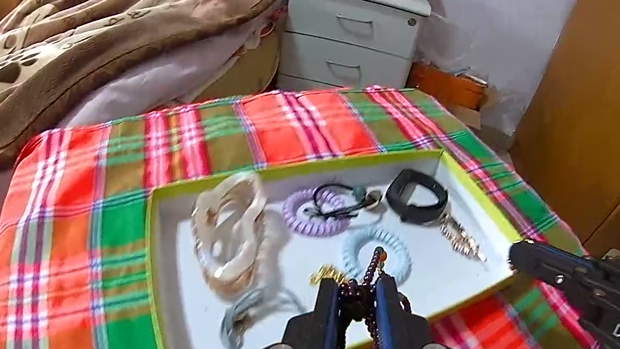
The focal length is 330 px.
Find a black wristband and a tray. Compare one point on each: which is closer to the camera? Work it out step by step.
Black wristband: at (410, 213), depth ≈ 28.4 cm
Tray: at (446, 279), depth ≈ 25.5 cm
Compare the depths: 25.5 < 28.4
Closer to the camera: tray
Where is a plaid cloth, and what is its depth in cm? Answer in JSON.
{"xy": [72, 206], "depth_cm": 21.4}
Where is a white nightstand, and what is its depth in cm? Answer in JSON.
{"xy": [350, 35], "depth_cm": 85.3}
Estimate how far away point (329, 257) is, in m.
0.25
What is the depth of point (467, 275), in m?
0.26
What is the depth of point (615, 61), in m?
0.73
